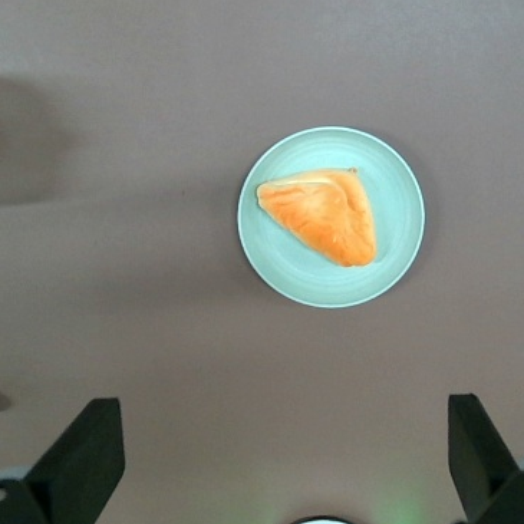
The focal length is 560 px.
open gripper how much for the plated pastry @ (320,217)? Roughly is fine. about 10 cm
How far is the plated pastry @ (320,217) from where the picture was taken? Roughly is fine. about 57 cm
